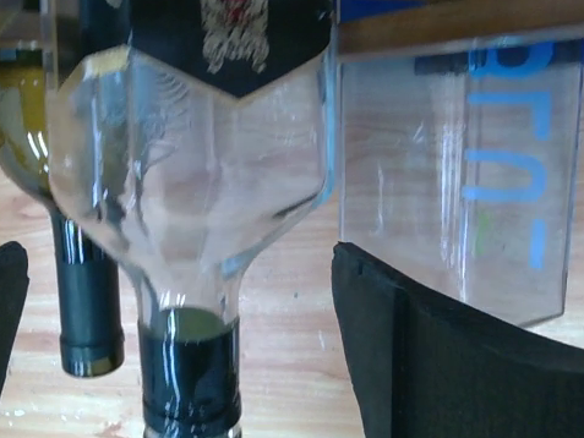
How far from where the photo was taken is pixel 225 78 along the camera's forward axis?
0.11m

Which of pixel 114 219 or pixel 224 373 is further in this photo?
pixel 224 373

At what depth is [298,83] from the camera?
12.0 cm

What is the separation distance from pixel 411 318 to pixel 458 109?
19.2 cm

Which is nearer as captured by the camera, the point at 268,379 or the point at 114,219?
the point at 114,219

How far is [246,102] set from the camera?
11.3 cm

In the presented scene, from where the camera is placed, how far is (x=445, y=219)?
280 millimetres

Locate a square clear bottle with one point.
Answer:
(469, 178)

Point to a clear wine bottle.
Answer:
(187, 178)

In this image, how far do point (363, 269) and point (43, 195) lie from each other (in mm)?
146

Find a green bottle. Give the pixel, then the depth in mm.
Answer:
(83, 300), 222 mm

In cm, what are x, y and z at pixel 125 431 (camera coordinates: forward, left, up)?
(34.2, 11.0, -14.1)

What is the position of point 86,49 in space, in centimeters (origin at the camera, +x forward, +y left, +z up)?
(10.1, 4.2, 3.5)

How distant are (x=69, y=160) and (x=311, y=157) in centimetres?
5.8

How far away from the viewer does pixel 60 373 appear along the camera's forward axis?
1.124 feet

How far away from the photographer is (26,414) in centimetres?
35.6

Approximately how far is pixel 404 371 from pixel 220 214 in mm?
50

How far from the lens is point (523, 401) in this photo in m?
0.07

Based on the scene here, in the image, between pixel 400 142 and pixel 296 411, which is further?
pixel 296 411

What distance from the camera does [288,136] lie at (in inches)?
4.82
